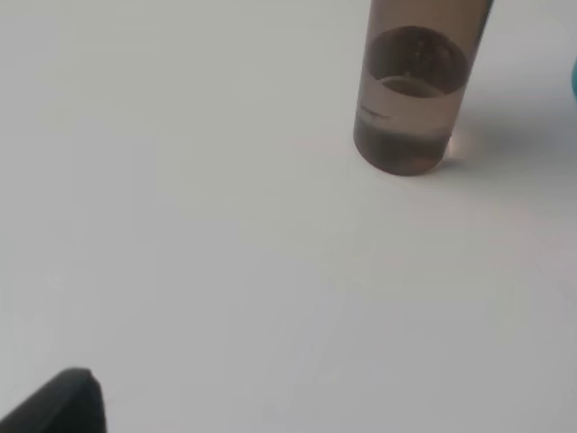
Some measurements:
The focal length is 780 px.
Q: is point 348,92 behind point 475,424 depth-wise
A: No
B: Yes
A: B
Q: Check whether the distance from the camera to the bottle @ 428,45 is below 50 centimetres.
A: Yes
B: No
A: A
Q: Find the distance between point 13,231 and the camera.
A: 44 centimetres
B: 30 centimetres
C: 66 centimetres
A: A
